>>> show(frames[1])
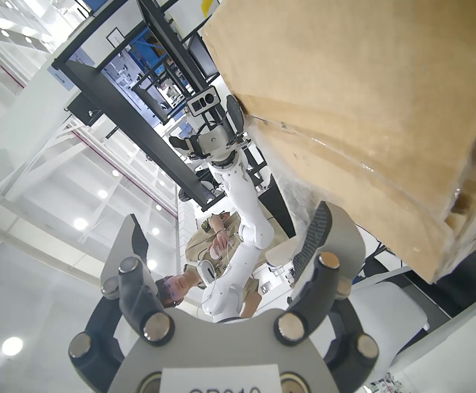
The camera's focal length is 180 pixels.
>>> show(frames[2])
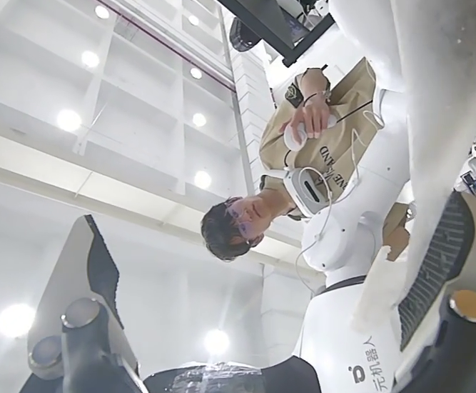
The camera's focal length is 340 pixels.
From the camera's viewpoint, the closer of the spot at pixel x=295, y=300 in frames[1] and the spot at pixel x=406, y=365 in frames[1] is the spot at pixel x=295, y=300 in frames[1].
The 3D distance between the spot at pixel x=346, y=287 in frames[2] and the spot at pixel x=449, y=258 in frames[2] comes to 425 mm.
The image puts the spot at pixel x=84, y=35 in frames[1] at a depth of 481 mm.
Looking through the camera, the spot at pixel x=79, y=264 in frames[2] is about 98 mm away.
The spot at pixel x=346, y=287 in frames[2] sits 478 mm from the camera.
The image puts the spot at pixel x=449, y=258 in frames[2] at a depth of 82 mm.
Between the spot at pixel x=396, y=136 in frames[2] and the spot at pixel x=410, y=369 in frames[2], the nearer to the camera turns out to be the spot at pixel x=410, y=369 in frames[2].
